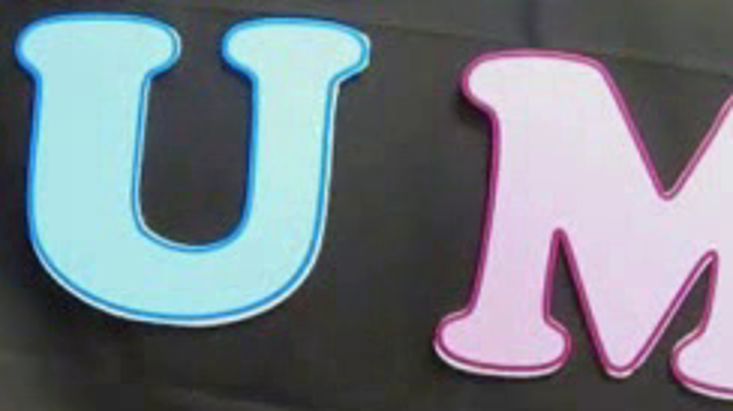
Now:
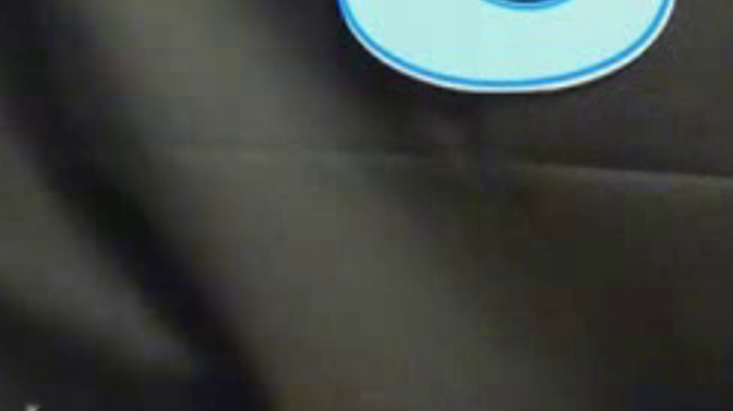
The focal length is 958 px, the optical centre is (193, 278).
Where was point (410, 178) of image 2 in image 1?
[72, 383]
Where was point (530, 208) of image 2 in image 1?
out of view
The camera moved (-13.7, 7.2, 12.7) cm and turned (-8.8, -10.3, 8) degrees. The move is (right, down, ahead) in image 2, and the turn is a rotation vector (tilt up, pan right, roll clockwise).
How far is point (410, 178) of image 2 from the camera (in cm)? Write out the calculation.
Match in image 1: (72, 383)
Lens distortion: too large to triangulate
Depth ≈ 77.5 cm
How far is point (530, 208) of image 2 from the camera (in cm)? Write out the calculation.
Match in image 1: out of view, so can't triangulate
Depth ≈ 74.4 cm
